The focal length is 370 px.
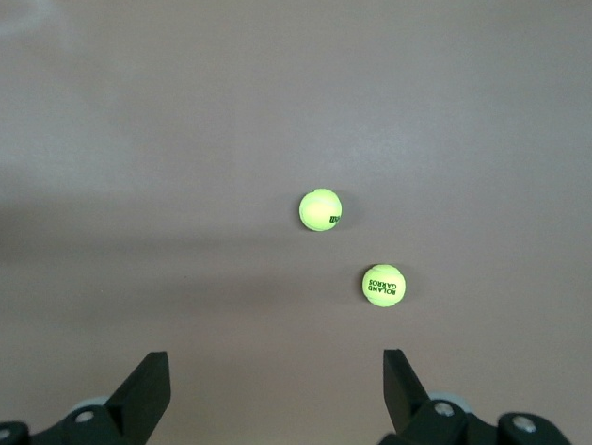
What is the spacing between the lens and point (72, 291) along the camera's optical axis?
0.662 meters

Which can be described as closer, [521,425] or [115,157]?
[521,425]

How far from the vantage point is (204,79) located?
606mm

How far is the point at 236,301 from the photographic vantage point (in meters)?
0.647

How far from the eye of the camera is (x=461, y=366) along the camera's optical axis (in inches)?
25.06

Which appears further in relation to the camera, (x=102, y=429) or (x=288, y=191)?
(x=288, y=191)

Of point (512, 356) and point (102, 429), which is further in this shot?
point (512, 356)

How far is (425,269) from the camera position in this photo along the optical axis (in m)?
0.621

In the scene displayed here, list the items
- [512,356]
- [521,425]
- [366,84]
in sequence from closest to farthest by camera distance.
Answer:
[521,425] → [366,84] → [512,356]

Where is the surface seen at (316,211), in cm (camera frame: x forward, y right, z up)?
(56.3, 3.2, 1.7)

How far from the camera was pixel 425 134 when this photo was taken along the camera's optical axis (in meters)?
0.595

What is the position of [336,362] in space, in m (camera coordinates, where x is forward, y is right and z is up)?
(0.650, 0.073, -0.251)

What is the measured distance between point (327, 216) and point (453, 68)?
315 mm

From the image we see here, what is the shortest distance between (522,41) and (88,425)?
0.717 meters

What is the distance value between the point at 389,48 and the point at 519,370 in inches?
23.49

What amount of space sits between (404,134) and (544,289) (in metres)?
0.360

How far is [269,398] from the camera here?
666 mm

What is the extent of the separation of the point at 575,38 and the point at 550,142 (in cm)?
16.3

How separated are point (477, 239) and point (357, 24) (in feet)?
1.331

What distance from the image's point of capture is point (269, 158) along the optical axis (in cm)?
61.5

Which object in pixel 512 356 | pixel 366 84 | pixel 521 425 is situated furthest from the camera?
pixel 512 356

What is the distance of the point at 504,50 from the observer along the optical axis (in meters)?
0.573

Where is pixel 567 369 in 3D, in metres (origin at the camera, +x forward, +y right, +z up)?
(0.626, 0.476, -0.257)
